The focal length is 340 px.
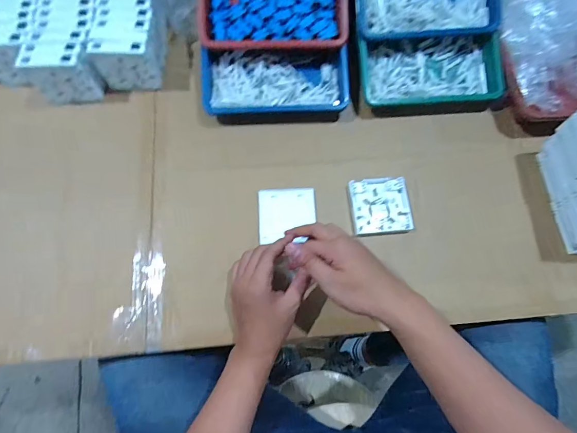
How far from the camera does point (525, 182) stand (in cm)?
54.9

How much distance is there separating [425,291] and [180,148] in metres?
0.480

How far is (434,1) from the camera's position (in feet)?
1.839

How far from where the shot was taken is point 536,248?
1.692 feet

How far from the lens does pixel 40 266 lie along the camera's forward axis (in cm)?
53.1

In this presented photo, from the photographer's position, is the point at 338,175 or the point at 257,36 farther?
the point at 338,175

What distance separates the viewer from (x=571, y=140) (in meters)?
0.485

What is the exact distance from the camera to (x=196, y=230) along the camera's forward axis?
58.8 centimetres

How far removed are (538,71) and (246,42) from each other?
488 mm

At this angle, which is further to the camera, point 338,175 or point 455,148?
point 338,175

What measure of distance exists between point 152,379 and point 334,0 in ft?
2.121

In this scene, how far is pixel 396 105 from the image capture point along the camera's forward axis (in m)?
0.567

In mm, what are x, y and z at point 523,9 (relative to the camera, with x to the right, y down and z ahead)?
(397, -350, 569)

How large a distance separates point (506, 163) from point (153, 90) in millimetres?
611

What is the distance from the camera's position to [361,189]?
1.727 feet

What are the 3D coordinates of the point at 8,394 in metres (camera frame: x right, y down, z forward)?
(-0.896, 0.569, 1.068)

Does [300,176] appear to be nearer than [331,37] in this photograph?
No

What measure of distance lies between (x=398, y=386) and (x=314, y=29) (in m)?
0.570

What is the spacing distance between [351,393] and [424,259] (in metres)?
0.432

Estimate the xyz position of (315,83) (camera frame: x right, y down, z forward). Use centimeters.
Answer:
(4.5, -22.7, 57.3)

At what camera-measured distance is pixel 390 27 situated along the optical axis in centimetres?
56.1
